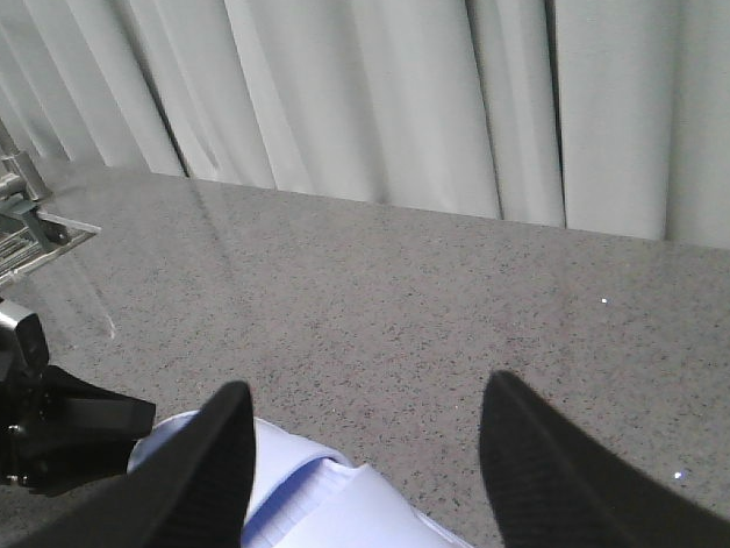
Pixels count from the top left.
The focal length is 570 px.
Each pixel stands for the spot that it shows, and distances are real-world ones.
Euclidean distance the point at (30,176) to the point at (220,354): 73 centimeters
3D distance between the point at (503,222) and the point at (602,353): 23 centimeters
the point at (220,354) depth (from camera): 57 centimeters
